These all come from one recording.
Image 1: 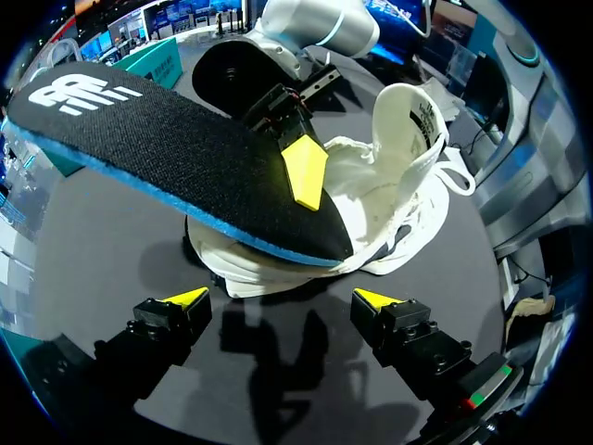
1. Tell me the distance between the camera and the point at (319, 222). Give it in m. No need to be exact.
0.11 m
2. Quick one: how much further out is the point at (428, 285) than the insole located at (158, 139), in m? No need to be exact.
0.14 m
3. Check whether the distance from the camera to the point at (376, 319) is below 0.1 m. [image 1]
yes
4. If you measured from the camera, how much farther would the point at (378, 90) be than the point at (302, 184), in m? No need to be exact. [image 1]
0.31 m
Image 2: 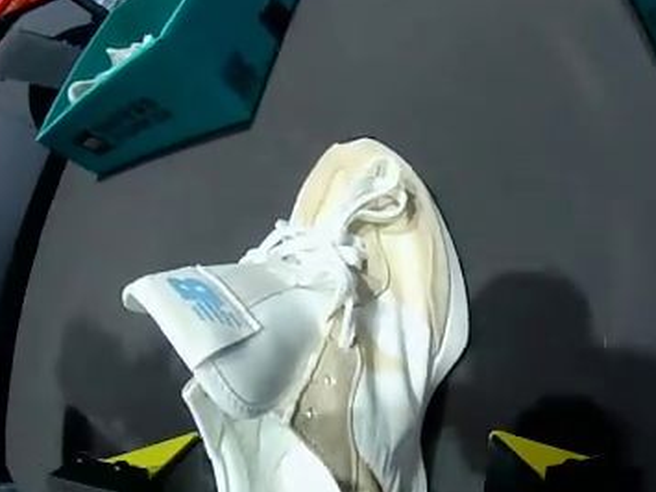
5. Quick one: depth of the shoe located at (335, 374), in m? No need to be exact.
0.15 m
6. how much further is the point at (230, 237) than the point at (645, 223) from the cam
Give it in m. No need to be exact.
0.17 m
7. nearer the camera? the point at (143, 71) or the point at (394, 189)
the point at (394, 189)
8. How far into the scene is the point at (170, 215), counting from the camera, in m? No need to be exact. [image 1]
0.21 m
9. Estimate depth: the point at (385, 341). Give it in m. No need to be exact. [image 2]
0.17 m
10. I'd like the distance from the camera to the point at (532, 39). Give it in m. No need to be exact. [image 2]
0.27 m
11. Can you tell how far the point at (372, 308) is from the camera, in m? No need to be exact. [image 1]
0.08 m
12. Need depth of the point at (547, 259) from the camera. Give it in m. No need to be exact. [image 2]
0.21 m
